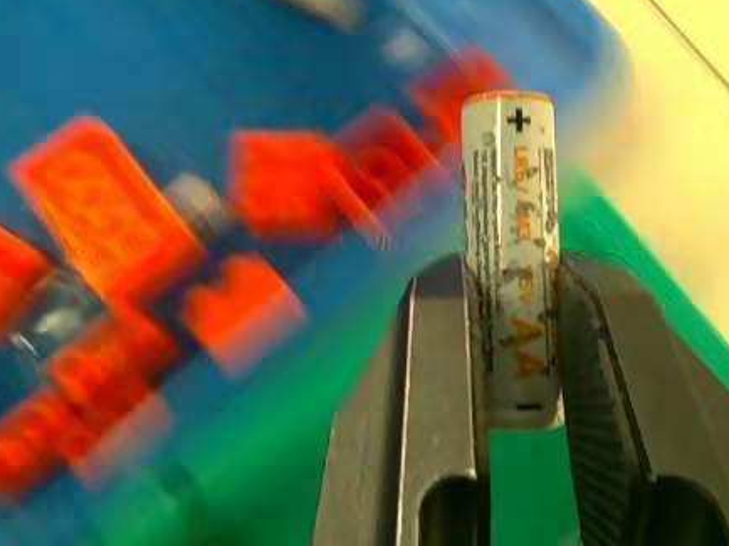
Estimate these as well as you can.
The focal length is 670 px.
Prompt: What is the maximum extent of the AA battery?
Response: About 4.8 cm

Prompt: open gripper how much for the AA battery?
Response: About 1.3 cm

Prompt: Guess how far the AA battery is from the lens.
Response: About 9.2 cm

